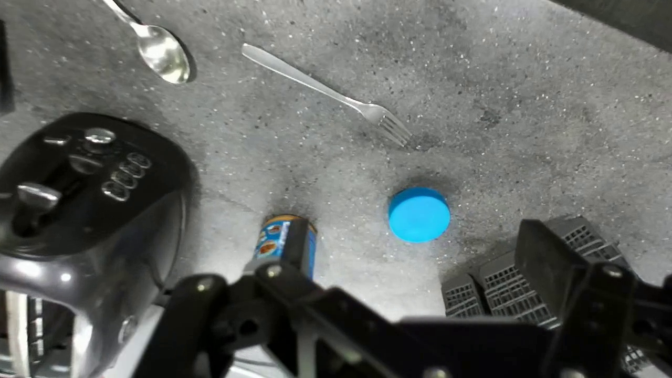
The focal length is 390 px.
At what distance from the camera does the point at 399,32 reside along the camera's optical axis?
13.88 inches

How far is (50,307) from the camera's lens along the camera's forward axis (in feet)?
1.13

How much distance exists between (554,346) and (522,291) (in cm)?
42.7

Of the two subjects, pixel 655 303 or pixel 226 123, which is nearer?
pixel 655 303

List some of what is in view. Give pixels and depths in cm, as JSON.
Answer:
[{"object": "jar", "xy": [269, 238], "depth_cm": 44.1}]

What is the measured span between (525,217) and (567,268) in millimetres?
385

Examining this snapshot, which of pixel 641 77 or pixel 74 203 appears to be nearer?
pixel 74 203

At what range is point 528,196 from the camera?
45.9 centimetres

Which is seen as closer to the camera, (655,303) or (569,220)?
(655,303)

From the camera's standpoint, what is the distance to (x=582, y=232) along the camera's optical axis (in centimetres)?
46.3

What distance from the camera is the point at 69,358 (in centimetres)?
37.5

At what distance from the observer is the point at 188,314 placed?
0.311 feet

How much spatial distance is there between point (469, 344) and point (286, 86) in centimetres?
33.6

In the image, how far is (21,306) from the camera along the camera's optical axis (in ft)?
1.01

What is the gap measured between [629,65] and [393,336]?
1.379 ft

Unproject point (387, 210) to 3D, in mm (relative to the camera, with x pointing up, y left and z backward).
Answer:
(-25, -59, -471)

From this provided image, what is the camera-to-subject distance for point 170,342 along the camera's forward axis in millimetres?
86

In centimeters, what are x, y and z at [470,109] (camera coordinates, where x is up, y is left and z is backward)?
(8.3, -13.4, -39.5)
